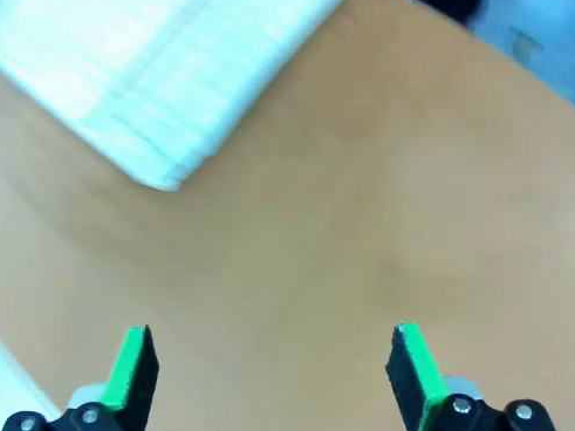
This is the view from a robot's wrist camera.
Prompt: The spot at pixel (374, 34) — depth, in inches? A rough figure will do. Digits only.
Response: 16

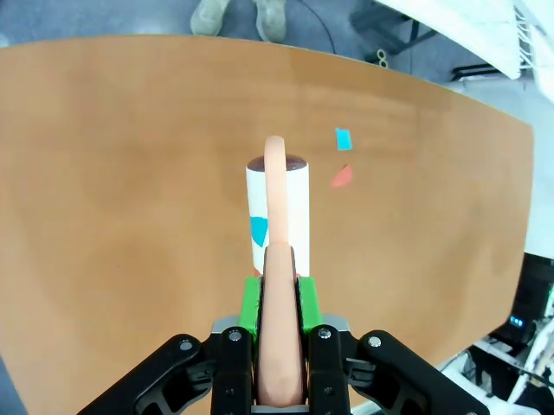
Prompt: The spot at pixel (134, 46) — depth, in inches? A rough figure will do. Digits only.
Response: 11

